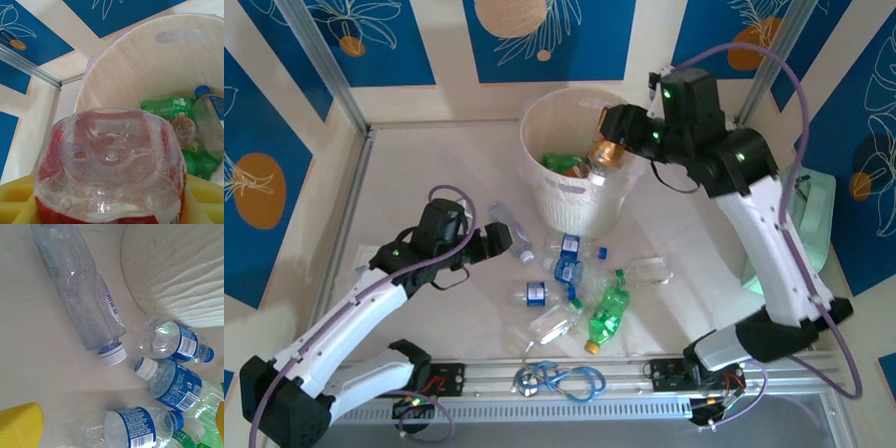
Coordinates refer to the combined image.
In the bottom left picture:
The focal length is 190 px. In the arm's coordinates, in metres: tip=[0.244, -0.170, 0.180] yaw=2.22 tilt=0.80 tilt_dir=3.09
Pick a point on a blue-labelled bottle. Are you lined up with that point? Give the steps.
Blue-labelled bottle: pixel (133, 431)
Spot straight below the gripper: (53, 385)
Error right in the picture ≈ 0.077 m
Error up in the picture ≈ -0.052 m
Picture right, in the arm's axes = (cos(yaw), sin(yaw)) = (cos(2.22), sin(2.22)) = (-0.605, 0.797)
Picture up, in the arm's axes = (-sin(yaw), cos(yaw)) = (-0.797, -0.605)
Move = error right * picture right + error up * picture up = 0.077 * (-0.605, 0.797) + (-0.052) * (-0.797, -0.605) = (-0.005, 0.093) m
Target = tip + move = (0.244, -0.170) + (-0.005, 0.093) = (0.239, -0.077) m
Distance to move = sqrt((-0.005)^2 + 0.093^2) = 0.093 m
Lined up (within 0.02 m)? 0.093 >= 0.02, so no
